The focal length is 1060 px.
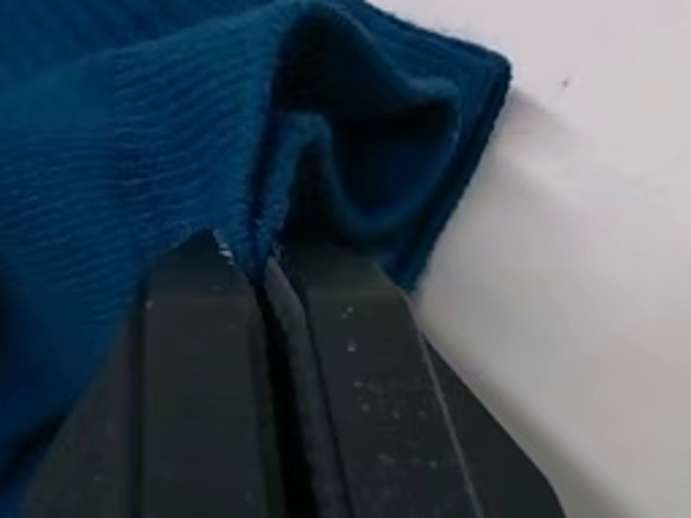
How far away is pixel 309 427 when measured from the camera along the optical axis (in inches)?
2.72

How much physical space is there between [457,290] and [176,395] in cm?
6.6

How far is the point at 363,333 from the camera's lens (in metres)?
0.08

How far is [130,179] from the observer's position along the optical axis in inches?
4.15

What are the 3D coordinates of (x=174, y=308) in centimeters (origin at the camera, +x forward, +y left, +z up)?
(7.4, 1.2, -0.4)

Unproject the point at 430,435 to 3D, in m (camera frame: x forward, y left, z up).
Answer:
(0.069, -0.005, -0.011)

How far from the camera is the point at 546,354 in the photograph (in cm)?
12.5

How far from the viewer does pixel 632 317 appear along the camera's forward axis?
12.6 cm

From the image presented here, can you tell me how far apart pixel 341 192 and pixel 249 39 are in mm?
23

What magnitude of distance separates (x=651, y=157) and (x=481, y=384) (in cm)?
3.4

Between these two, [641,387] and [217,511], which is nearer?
[217,511]

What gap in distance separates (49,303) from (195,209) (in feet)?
0.08

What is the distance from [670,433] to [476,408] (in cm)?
5.7

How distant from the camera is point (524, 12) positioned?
5.59 inches

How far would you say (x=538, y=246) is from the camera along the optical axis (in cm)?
13.0

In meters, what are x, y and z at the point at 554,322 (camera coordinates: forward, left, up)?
(0.127, -0.023, -0.007)

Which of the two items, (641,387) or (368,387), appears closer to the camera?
(368,387)

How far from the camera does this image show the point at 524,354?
12.6cm

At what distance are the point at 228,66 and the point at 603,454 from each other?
5.8cm

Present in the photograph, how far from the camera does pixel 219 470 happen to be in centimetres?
6.3
